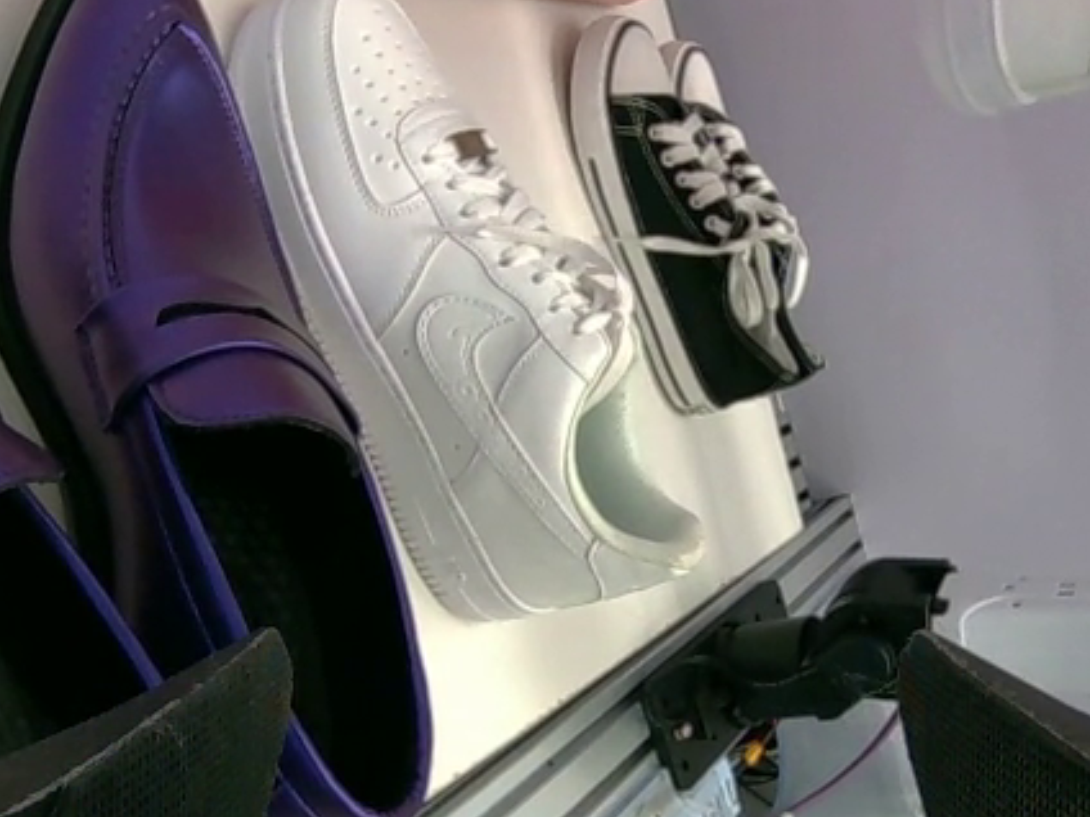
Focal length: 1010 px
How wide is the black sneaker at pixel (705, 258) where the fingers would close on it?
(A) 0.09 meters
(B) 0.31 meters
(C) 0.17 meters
A

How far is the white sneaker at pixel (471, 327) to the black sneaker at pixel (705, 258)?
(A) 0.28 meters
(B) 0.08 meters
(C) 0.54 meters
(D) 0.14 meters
A

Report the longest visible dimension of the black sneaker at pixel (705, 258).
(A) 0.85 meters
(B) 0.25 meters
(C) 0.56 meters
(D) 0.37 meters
B

